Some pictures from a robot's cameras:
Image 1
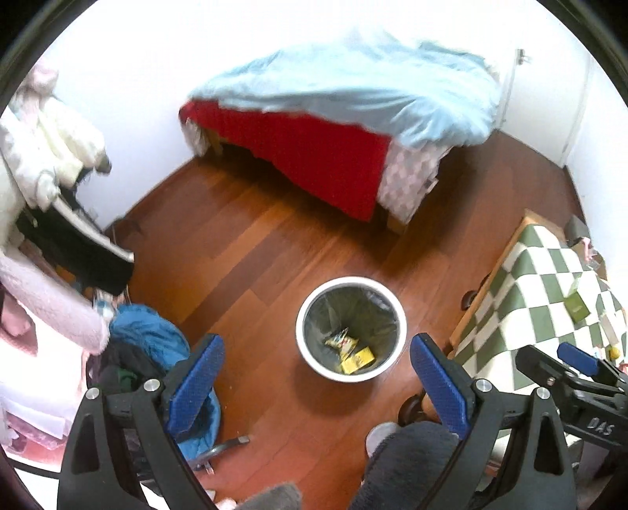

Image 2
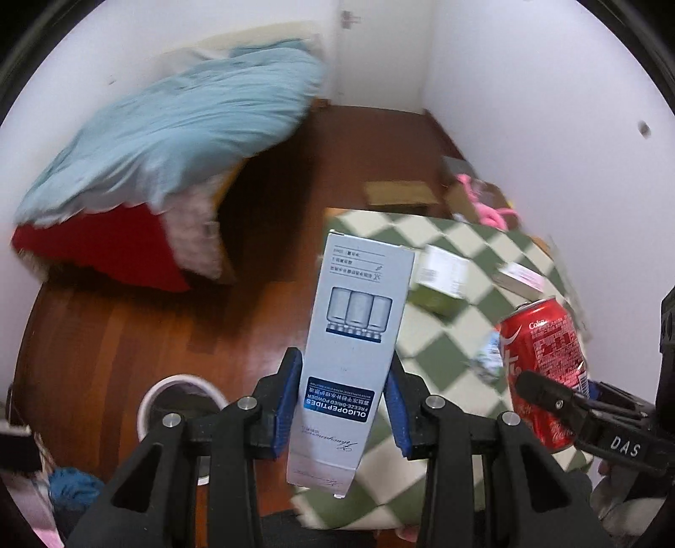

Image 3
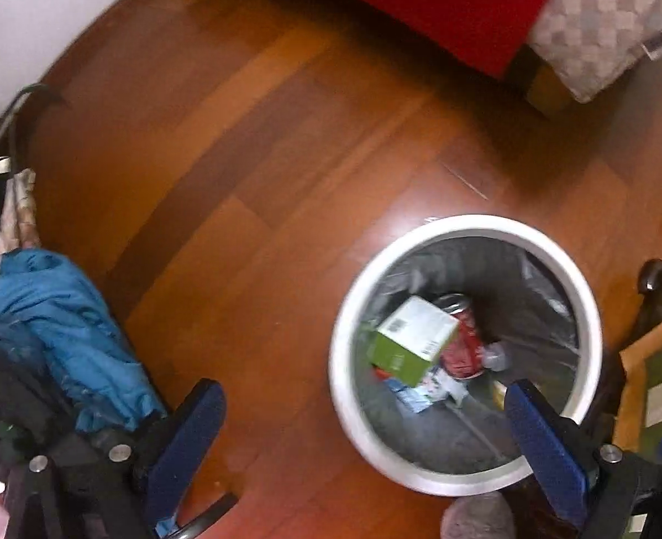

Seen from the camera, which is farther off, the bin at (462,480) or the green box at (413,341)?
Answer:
The green box.
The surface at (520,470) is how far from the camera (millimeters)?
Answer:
231 millimetres.
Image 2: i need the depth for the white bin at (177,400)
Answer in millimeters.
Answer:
511 millimetres.
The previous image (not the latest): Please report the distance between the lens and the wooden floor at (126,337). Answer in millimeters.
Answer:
776 millimetres.
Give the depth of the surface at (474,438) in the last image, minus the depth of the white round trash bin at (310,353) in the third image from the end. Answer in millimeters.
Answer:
-218 millimetres.
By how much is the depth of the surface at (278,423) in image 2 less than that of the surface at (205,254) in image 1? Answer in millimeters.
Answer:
970 millimetres.
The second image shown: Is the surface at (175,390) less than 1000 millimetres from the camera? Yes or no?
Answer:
Yes.
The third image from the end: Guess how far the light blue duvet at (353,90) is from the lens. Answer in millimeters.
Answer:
572 millimetres.
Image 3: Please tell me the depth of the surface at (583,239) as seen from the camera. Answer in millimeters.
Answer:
515 millimetres.
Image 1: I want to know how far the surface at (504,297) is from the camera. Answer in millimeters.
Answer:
400 millimetres.
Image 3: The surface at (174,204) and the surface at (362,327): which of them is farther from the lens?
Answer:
The surface at (174,204).
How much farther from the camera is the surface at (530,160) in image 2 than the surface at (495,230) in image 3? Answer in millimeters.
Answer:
552 millimetres.
